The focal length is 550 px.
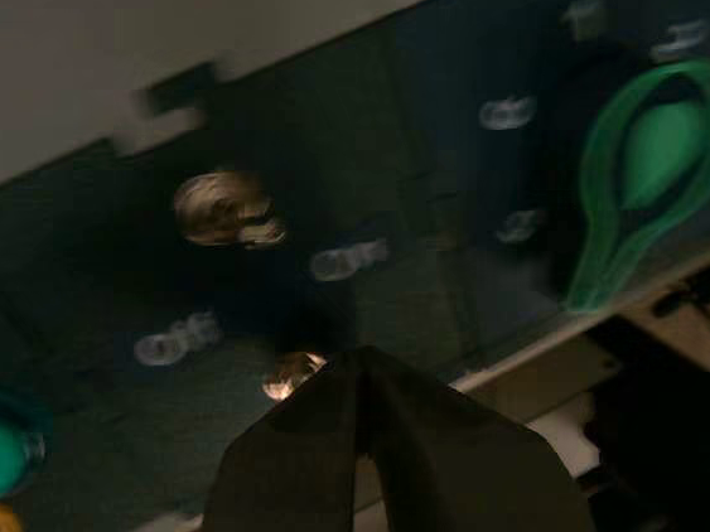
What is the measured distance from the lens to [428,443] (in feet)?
0.282

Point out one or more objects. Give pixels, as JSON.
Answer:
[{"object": "bottom switch", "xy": [293, 375]}]

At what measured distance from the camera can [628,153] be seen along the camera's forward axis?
5.33 inches

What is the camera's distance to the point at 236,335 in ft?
0.449

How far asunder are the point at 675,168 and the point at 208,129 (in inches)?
4.47

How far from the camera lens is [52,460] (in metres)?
0.132

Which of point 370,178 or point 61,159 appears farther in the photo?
point 370,178

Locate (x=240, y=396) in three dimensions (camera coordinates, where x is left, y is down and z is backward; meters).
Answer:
(0.031, 0.035, -0.145)

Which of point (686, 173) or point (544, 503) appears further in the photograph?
point (686, 173)

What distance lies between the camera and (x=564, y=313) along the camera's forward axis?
177mm

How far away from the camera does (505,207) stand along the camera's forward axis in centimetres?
15.1

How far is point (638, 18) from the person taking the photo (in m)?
0.141

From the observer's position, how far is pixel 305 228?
0.432ft

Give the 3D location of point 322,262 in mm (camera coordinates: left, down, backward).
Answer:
(8, -1, -137)

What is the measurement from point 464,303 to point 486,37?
0.234 ft

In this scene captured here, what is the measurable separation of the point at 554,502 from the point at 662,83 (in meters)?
0.104

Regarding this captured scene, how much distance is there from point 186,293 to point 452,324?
3.05 inches

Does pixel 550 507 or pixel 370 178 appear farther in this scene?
pixel 370 178
